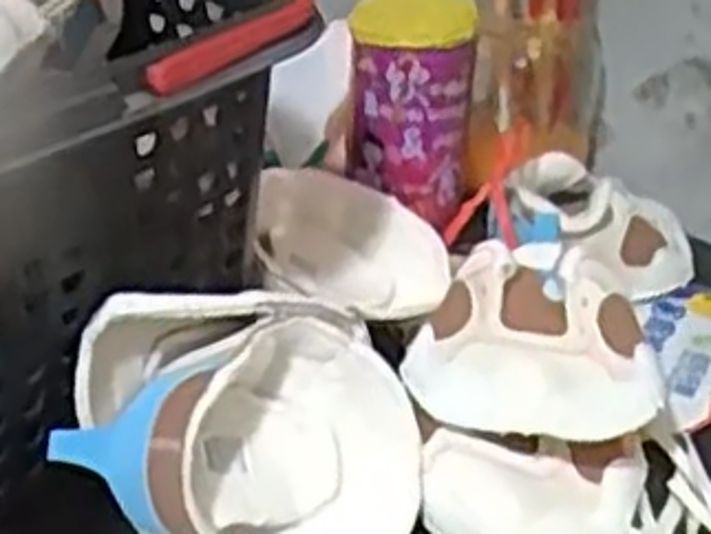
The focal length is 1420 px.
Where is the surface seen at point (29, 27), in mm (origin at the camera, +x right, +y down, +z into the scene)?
(-108, -79, 462)

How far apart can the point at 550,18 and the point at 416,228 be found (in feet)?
0.479

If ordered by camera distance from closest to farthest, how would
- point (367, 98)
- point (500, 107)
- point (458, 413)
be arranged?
point (458, 413) < point (367, 98) < point (500, 107)

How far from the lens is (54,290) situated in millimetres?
517

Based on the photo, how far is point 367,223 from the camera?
71.2 cm

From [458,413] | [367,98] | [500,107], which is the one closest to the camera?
[458,413]

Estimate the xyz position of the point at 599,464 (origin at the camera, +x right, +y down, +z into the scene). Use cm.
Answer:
(9.6, 7.7, 56.6)

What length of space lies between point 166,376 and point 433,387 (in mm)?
108

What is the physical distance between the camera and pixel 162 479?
506 mm

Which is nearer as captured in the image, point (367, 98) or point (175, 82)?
point (175, 82)

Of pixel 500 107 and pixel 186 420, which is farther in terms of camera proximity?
pixel 500 107

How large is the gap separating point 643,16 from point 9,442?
0.425 meters

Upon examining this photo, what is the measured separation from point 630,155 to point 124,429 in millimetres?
414

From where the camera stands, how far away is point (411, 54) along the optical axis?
71.4 cm

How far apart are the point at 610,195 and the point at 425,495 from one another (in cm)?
22.8

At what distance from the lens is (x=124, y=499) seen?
0.524 meters

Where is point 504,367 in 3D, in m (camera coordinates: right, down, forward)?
(0.058, 0.039, 0.563)

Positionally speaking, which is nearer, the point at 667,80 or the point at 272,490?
the point at 272,490

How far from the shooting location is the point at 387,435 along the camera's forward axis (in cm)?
56.5

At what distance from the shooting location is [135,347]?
1.828ft

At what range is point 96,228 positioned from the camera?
531mm

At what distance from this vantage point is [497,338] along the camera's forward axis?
57.1 cm
